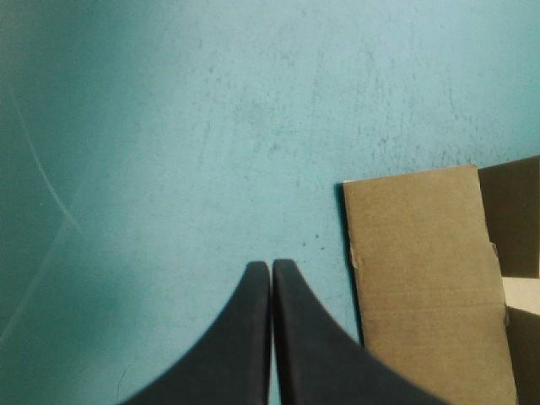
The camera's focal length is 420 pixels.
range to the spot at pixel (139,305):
271 mm.
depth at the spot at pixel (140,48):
303 mm.
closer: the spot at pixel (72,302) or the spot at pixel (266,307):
The spot at pixel (266,307).
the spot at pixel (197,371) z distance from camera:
67 mm.
